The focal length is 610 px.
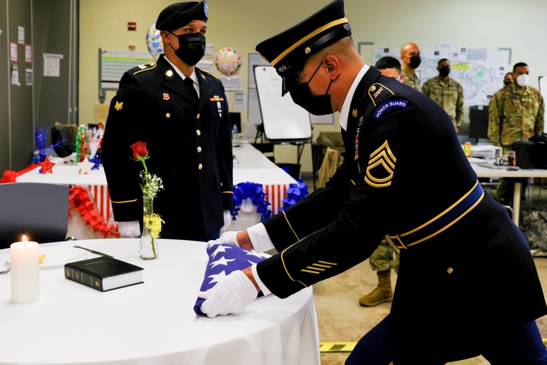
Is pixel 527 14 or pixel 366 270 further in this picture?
pixel 527 14

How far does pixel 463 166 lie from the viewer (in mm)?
1476

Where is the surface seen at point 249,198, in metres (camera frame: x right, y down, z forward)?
(-0.14, 0.10, 3.64)

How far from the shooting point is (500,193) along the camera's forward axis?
256 inches

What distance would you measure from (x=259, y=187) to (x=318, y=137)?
15.8 ft

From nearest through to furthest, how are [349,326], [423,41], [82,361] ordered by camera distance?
1. [82,361]
2. [349,326]
3. [423,41]

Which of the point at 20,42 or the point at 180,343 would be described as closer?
the point at 180,343

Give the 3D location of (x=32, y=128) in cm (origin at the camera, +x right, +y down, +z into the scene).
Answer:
(-290, -66, 746)

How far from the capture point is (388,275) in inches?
150

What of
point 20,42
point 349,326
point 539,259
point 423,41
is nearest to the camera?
point 349,326

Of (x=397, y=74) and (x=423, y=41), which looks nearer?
(x=397, y=74)

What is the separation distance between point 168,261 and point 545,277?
3.49 meters

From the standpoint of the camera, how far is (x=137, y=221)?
8.27ft

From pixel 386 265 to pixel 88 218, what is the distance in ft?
5.91

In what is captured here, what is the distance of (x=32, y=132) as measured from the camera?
7476 millimetres

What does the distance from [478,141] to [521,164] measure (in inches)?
171

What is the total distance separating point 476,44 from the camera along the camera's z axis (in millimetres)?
9496

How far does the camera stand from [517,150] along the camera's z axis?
500 cm

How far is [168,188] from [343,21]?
1253mm

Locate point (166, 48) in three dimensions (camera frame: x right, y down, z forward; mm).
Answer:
(-454, -565, 2597)

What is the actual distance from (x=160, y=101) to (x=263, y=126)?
4980 mm

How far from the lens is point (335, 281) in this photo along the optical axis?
14.3 ft

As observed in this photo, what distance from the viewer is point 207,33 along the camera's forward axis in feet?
29.3
